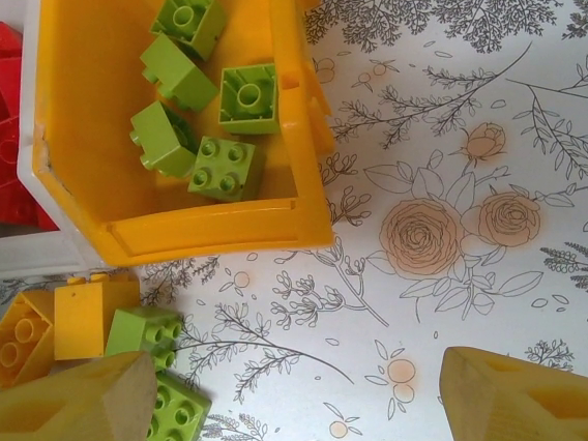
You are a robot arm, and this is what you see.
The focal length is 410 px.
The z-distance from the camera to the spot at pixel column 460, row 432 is 9 cm.
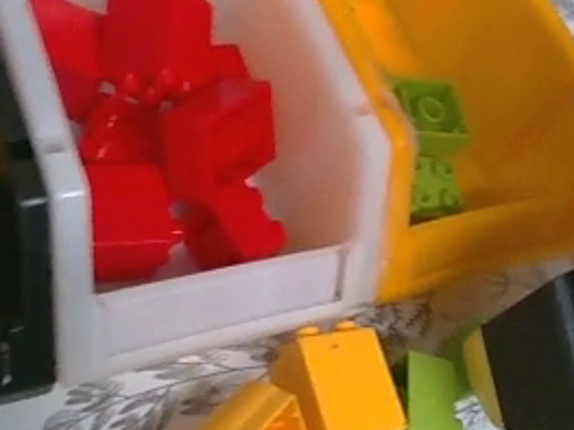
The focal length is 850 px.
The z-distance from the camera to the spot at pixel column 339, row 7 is 32 cm.
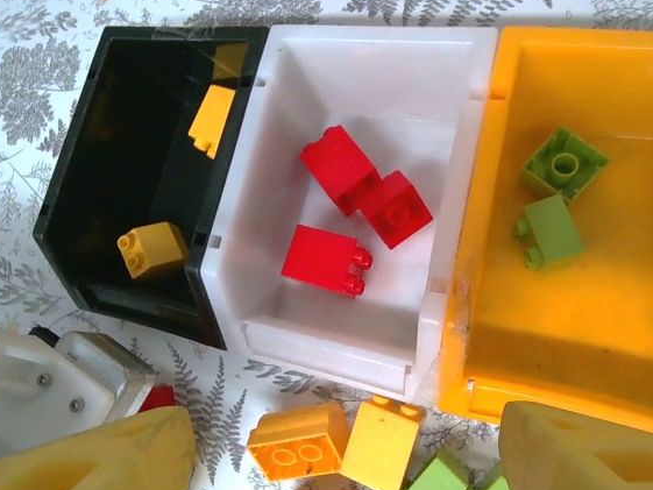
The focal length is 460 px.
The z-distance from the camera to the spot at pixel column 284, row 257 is 29 cm.
